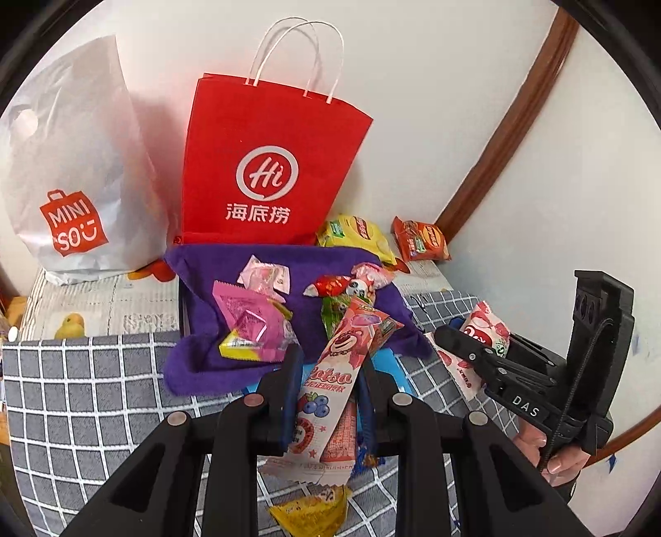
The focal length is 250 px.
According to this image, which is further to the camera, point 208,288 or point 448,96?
point 448,96

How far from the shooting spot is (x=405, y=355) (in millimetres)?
389

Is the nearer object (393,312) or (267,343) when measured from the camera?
(267,343)

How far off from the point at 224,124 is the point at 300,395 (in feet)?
0.944

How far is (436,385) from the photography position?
36.5 cm

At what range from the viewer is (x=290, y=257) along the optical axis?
0.419 metres

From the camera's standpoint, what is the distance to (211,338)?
10.86 inches

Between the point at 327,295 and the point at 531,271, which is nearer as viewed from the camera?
the point at 327,295

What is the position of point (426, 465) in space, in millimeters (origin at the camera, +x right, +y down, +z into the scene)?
(24, 43, 47)

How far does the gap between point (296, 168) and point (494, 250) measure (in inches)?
23.21

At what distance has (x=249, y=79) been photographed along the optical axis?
256 millimetres

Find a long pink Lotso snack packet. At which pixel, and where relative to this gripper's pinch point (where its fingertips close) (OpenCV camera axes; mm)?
(337, 372), offset (5, 0, -31)

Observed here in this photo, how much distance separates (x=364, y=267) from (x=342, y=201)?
0.677 feet

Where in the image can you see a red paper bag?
(269, 165)

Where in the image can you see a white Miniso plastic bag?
(70, 174)

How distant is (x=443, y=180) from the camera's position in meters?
0.587

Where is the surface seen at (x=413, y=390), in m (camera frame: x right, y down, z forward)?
(0.134, 0.157, 0.348)

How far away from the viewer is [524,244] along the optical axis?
50.9 cm

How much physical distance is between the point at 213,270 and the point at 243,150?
179 mm

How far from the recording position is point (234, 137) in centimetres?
25.1
